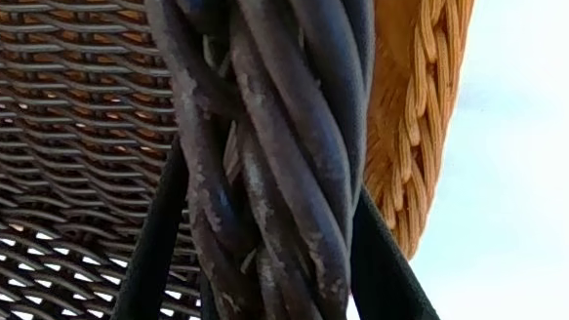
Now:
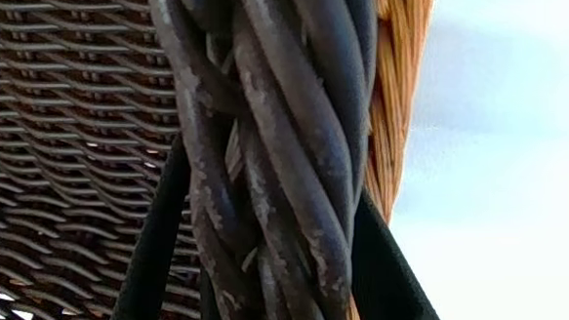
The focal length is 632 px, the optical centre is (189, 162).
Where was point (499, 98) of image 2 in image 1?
[508, 105]
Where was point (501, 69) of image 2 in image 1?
[510, 79]
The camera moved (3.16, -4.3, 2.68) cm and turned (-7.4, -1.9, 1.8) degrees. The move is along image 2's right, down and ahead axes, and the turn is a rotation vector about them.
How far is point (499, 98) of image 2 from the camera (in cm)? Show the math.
Match in image 1: (508, 105)
Lens distortion: small
Corrected for the turn = (508, 105) rotated by (7.4, 1.9, -1.8) degrees = (539, 9)
Shift in y = 9 - 98 = -89 px
Pixels from centre = 9 - 162 = -153 px
Depth = (focal length * move down - pixels from centre * move ahead) / shift = (632 * (-4.3) - (-153) * 2.68) / (-89) = (-2717.6 - (-410.04)) / (-89) = -2307.56 / (-89) = 25.9 cm
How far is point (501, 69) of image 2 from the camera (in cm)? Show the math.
Match in image 1: (510, 79)
Lens distortion: small
Corrected for the turn = (510, 79) rotated by (7.4, 1.9, -1.8) degrees = (542, -19)
Shift in y = -19 - 69 = -88 px
Pixels from centre = -19 - 162 = -181 px
Depth = (focal length * move down - pixels from centre * move ahead) / shift = (632 * (-4.3) - (-181) * 2.68) / (-88) = (-2717.6 - (-485.08)) / (-88) = -2232.52 / (-88) = 25.4 cm
